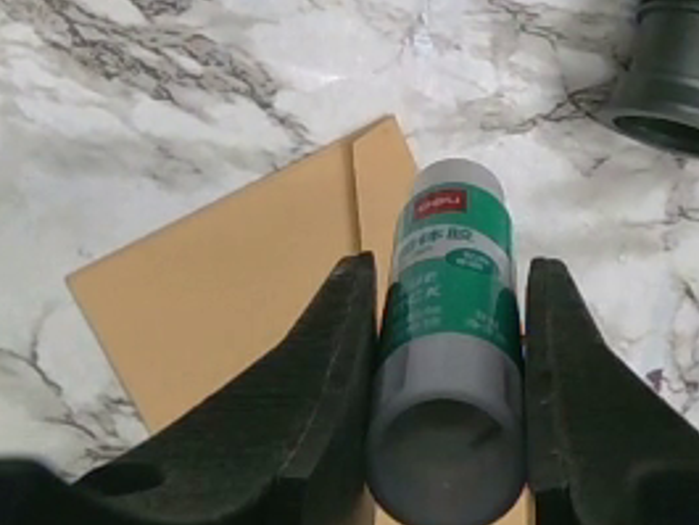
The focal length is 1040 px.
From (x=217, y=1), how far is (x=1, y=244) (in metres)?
0.09

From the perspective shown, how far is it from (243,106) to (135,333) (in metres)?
0.07

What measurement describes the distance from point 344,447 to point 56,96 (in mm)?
245

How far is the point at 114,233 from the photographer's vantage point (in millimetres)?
318

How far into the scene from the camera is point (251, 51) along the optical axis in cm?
32.2

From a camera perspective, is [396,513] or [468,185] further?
[468,185]

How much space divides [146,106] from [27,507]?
0.29 m

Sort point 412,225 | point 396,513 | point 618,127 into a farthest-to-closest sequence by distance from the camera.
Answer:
point 618,127 > point 412,225 > point 396,513

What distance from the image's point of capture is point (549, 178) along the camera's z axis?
35.8 centimetres

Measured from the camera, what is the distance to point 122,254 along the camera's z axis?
318 millimetres

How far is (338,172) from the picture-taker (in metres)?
0.33

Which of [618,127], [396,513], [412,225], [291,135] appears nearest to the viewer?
[396,513]

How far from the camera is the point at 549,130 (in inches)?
13.98

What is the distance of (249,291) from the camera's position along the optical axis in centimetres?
33.0

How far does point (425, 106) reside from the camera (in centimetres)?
34.1

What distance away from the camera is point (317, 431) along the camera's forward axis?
89mm

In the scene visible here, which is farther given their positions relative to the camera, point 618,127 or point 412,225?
point 618,127

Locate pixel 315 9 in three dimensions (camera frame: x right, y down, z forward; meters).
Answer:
(-0.011, -0.080, 0.325)

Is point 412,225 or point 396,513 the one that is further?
point 412,225

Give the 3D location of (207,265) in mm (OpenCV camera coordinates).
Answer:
(-42, 0, 326)

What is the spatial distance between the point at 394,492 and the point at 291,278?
0.26 meters

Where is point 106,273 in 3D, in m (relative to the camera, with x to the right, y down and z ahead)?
(-0.070, 0.002, 0.318)

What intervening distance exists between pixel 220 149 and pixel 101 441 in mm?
93
